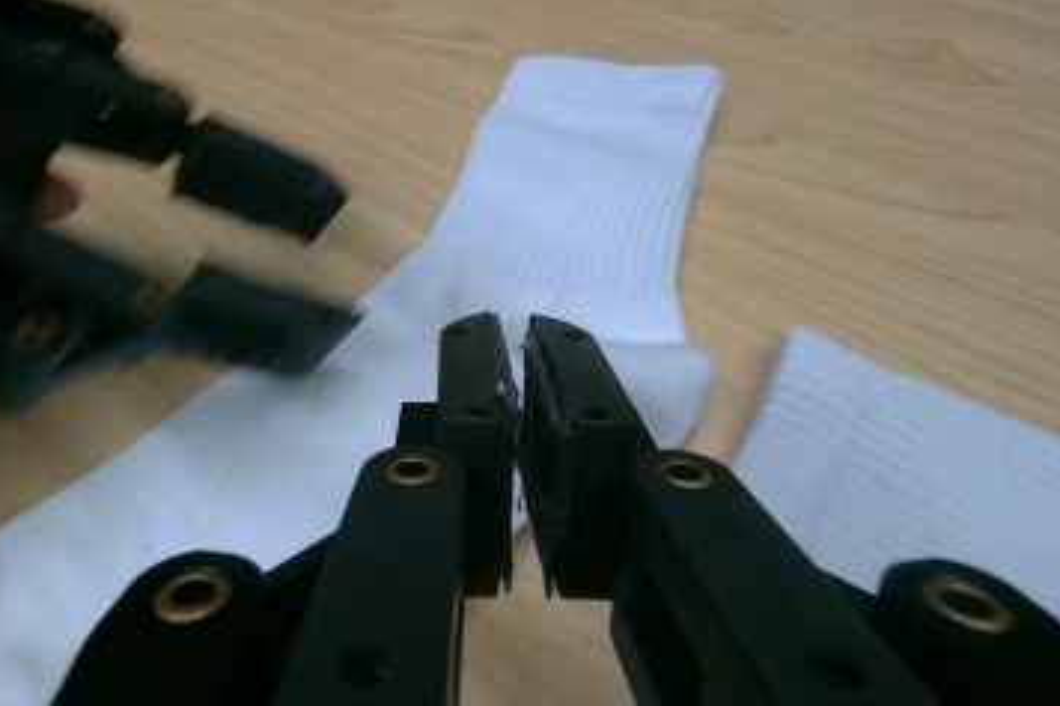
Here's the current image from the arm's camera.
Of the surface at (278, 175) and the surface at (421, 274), the surface at (421, 274) is lower.
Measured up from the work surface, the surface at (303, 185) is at three centimetres.
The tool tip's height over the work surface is five centimetres.
